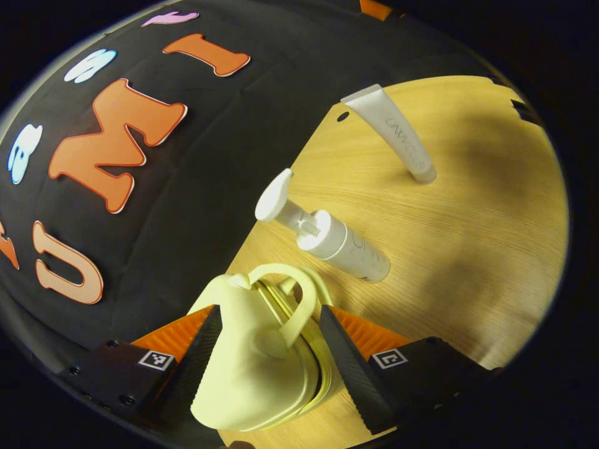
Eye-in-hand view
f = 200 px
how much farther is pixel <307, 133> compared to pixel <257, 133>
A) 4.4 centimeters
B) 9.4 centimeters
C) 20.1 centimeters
B) 9.4 centimeters
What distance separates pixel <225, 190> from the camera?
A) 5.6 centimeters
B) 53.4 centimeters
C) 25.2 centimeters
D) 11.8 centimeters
B) 53.4 centimeters
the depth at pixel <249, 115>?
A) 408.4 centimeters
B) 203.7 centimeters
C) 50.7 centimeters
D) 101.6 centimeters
C) 50.7 centimeters
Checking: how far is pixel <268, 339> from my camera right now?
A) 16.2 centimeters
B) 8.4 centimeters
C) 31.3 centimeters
A) 16.2 centimeters
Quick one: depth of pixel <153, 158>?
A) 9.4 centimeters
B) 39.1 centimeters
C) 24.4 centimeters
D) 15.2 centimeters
B) 39.1 centimeters
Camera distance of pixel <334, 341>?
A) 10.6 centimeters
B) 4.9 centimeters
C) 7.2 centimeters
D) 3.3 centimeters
A) 10.6 centimeters
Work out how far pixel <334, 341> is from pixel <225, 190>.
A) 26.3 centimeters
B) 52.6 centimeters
B) 52.6 centimeters
